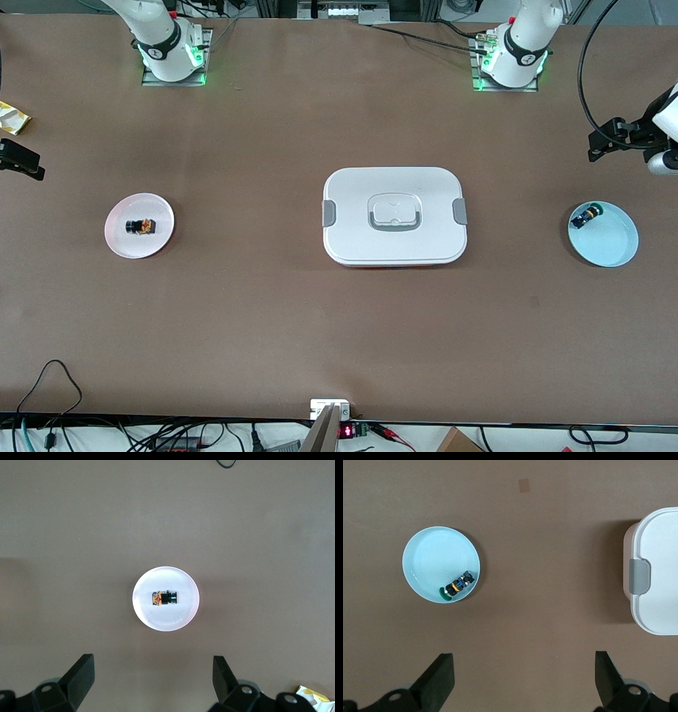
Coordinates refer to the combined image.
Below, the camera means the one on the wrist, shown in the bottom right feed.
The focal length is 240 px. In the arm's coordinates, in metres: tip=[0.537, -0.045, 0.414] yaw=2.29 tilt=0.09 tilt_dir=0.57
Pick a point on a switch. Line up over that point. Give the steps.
Switch: at (457, 587)
Where the gripper would land: (539, 559)
Error right in the image ≈ -0.191 m
Error up in the image ≈ -0.054 m
Image right, in the arm's axes = (cos(yaw), sin(yaw)) = (cos(2.29), sin(2.29)) = (-0.659, 0.752)
Image up, in the arm's axes = (-sin(yaw), cos(yaw)) = (-0.752, -0.659)
Move = error right × image right + error up × image up = -0.191 × (-0.659, 0.752) + (-0.054) × (-0.752, -0.659) = (0.166, -0.108) m
New position = tip + move = (0.537, -0.045) + (0.166, -0.108) = (0.703, -0.153) m
Length of the move = √(0.166² + (-0.108)²) = 0.198 m
Lined up to begin with (within 0.02 m)? 0.198 ≥ 0.02, so no
